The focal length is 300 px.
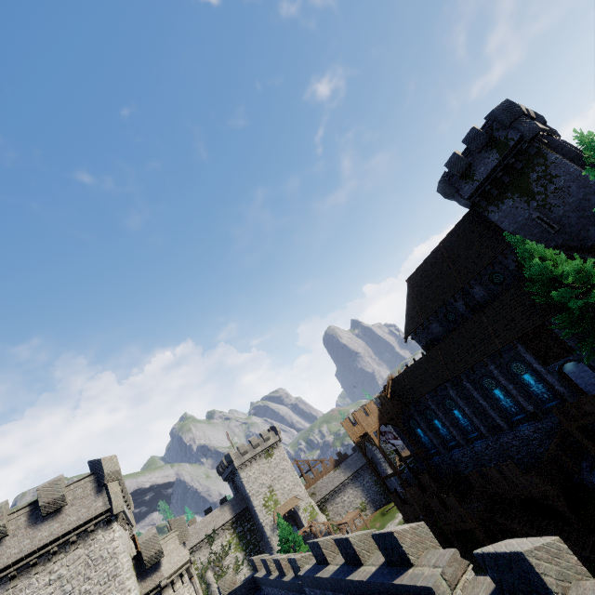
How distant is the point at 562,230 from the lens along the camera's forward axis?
2253 centimetres

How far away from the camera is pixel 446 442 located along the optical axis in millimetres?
31438

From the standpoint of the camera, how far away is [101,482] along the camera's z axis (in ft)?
70.7

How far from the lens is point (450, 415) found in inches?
1191

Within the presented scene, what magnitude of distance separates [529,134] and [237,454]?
59899 millimetres

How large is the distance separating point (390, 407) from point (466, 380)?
339 inches

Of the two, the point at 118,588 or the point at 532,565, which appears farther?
the point at 118,588

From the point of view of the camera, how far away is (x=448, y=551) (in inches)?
329

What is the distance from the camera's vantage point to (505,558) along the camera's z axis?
6410 millimetres

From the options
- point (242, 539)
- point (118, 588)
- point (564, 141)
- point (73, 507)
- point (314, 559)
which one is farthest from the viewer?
point (242, 539)

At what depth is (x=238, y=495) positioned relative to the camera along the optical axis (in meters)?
53.8

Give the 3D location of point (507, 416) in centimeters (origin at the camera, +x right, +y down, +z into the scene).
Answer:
(1827, 1033, 2592)

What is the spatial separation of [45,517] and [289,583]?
54.5ft

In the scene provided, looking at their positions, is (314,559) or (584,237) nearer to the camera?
(314,559)

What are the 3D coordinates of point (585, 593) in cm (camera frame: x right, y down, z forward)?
(549, 565, 568)

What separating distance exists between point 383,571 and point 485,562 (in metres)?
4.29

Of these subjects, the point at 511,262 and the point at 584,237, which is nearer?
the point at 584,237

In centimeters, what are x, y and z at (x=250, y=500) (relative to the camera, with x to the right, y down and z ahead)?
(-818, 3538, 5181)

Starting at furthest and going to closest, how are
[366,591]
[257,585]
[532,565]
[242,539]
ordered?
[242,539] → [257,585] → [366,591] → [532,565]

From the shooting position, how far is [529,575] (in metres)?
6.08

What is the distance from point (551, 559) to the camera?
6211 mm

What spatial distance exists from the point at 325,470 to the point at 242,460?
58.1 feet

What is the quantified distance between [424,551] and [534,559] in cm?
403
